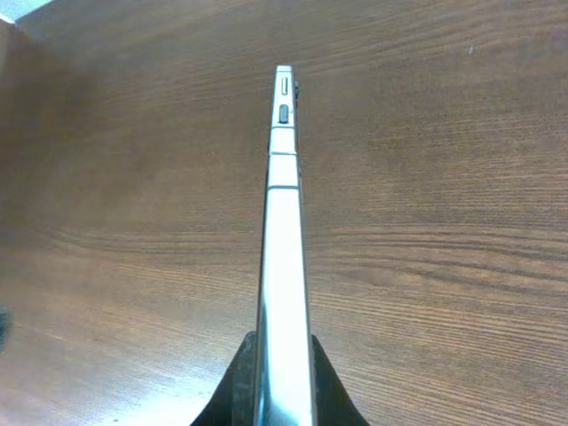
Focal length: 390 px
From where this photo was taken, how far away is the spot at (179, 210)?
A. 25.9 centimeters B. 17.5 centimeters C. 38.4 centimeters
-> C
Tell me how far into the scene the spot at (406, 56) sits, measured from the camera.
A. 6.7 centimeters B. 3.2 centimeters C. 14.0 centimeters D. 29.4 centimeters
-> D
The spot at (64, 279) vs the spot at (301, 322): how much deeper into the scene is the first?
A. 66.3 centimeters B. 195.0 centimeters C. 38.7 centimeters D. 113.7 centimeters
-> C
